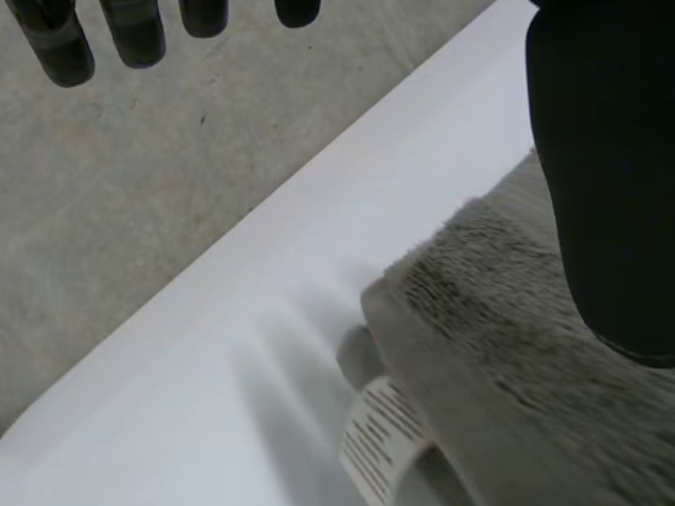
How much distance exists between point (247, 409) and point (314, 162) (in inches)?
13.17

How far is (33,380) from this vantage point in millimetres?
540

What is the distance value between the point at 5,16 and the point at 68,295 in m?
0.254

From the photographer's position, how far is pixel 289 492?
0.721ft

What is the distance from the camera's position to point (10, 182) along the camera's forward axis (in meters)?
0.497

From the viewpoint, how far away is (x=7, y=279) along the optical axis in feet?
1.685

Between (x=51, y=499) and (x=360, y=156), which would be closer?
(x=51, y=499)

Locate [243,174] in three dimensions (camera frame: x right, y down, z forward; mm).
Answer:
(-95, -80, 569)

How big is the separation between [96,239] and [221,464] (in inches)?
13.52

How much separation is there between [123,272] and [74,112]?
157 millimetres

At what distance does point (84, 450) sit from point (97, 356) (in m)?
0.165

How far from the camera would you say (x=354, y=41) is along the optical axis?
0.580 m

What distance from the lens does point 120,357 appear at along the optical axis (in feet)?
1.569

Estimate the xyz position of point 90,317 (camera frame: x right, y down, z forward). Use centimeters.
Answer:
(-24.2, 6.3, 54.6)

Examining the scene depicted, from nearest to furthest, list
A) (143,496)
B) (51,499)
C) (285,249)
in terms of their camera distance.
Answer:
(143,496) < (51,499) < (285,249)

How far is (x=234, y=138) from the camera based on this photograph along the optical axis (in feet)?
1.833

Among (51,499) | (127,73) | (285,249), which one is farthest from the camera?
(127,73)

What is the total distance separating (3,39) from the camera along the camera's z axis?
473mm

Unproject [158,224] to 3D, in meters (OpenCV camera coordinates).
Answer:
(-0.176, -0.028, 0.550)

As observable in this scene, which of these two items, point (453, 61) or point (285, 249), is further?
point (453, 61)

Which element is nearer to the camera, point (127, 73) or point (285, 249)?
point (285, 249)

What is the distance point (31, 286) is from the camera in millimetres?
522

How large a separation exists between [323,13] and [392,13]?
0.077m
